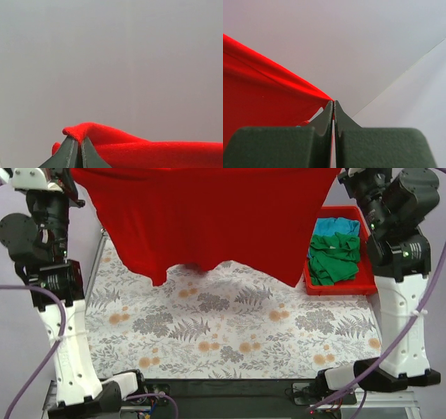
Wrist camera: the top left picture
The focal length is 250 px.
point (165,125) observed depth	26.1 inches
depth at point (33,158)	25.8 inches
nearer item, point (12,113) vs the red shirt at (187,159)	The red shirt at (187,159)
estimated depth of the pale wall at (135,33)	23.9 inches
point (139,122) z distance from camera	25.8 inches
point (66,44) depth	23.5 inches
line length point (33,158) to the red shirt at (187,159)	23.2 inches
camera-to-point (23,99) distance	24.2 inches
